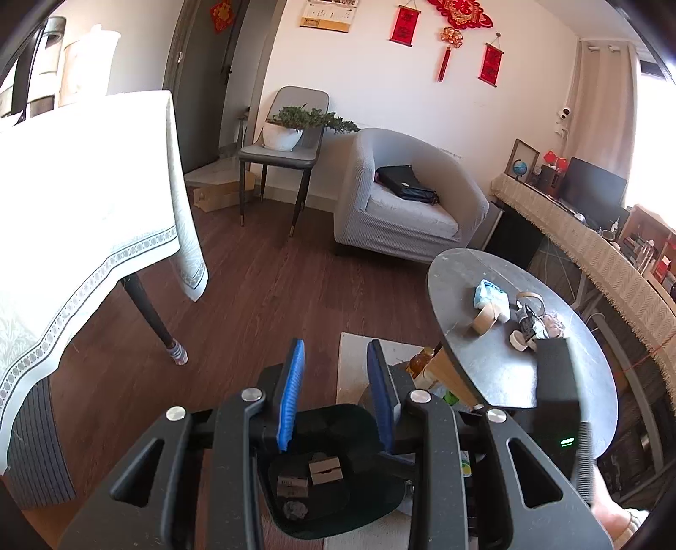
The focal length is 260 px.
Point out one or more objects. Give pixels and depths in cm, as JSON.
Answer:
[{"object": "round table", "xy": [499, 372], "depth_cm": 24.4}]

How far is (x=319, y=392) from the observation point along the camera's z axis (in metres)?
0.73

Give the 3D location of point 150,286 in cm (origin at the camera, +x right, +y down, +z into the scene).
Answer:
(-77.0, 2.6, 87.7)

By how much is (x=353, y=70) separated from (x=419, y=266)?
1.30 meters

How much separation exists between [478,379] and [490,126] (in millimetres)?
1824

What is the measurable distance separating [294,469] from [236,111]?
113.60 inches

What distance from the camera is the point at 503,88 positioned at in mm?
1120

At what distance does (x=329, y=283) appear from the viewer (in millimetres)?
1162

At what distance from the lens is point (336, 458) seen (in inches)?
20.62

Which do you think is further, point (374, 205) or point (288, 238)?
point (288, 238)

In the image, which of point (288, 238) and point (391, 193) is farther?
point (288, 238)

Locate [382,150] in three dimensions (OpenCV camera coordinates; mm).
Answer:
(268, -754, 1371)

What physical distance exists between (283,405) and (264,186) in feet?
5.79

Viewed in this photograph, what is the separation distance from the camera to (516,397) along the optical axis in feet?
0.71

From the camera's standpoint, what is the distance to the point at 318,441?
526 millimetres

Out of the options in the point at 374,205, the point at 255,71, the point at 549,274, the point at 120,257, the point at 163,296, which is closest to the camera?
the point at 120,257

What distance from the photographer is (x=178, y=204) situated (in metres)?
0.40

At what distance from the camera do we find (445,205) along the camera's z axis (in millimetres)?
1300
